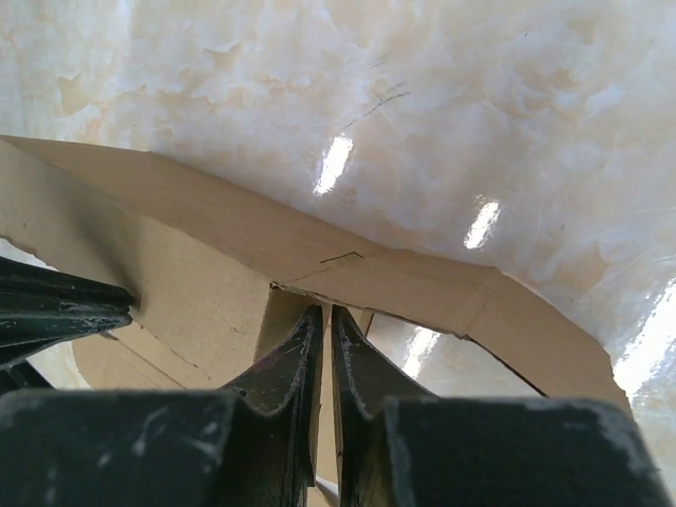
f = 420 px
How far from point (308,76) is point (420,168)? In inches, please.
3.0 inches
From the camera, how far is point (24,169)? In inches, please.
Maybe 7.2 inches.
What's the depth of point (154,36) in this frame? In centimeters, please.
It's about 25.8 centimeters away.
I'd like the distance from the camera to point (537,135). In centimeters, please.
I'd say 16.6 centimeters.
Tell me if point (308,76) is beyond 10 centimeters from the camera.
Yes.
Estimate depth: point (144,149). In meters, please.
Roughly 0.273 meters from the viewpoint.
